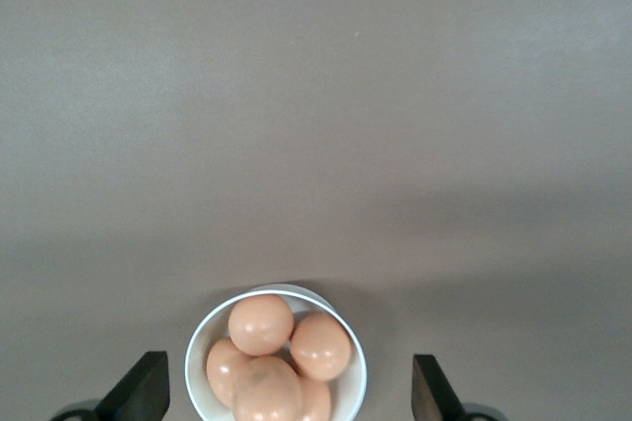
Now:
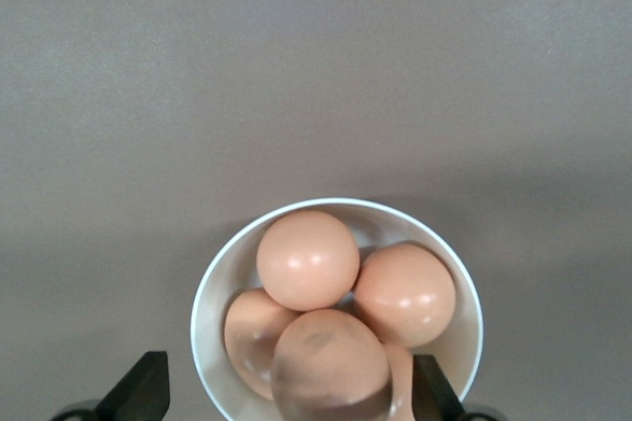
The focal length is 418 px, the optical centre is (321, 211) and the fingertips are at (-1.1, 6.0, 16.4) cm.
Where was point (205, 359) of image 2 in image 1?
[193, 382]
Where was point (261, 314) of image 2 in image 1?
[229, 356]
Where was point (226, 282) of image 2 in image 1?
[209, 333]
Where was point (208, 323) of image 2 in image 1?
[196, 359]
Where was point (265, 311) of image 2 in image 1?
[232, 354]
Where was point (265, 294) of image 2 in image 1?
[232, 343]
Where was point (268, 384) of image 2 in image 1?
[230, 400]
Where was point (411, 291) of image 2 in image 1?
[320, 348]
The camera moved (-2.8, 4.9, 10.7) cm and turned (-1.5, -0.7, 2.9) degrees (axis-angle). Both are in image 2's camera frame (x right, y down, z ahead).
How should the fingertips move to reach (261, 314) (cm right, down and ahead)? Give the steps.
In image 1: (229, 356)
Lens distortion: small
With the camera's turn undone = (229, 356) rotated by (1.5, 0.7, -2.9) degrees = (242, 348)
Parallax in y = 348 - 314 = 34 px
Pixels from centre = 348 - 211 = 137 px
Depth = (focal length * move down - pixels from centre * move ahead) / parallax = (418 * 4.9 - 137 * 10.7) / 34 = (2048.2 - 1465.9) / 34 = 582.3 / 34 = 17.1 cm
Right of the camera = (x - centre x) * depth / focal length = (261 - 321) * 17.1 / 418 = -2.5 cm
Down from the camera = (y - centre y) * depth / focal length = (314 - 211) * 17.1 / 418 = 4.2 cm
Offset = (right, down, depth) - fingertips = (-2.5, 4.2, 17.1) - (-1.1, 6.0, 16.4) = (-1.4, -1.8, 0.7) cm
Between the fingers? maybe
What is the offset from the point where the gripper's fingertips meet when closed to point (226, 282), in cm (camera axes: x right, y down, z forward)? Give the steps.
In image 1: (209, 333)
Lens distortion: small
With the camera's turn undone = (209, 333) rotated by (1.5, 0.7, -2.9) degrees = (221, 326)
Parallax in y = 326 - 282 = 44 px
Pixels from centre = 326 - 211 = 115 px
Depth = (focal length * move down - pixels from centre * move ahead) / parallax = (418 * 4.9 - 115 * 10.7) / 44 = (2048.2 - 1230.5) / 44 = 817.7 / 44 = 18.6 cm
Right of the camera = (x - centre x) * depth / focal length = (226 - 321) * 18.6 / 418 = -4.2 cm
Down from the camera = (y - centre y) * depth / focal length = (282 - 211) * 18.6 / 418 = 3.2 cm
Offset = (right, down, depth) - fingertips = (-4.2, 3.2, 18.6) - (-1.1, 6.0, 16.4) = (-3.1, -2.8, 2.2) cm
Between the fingers? no
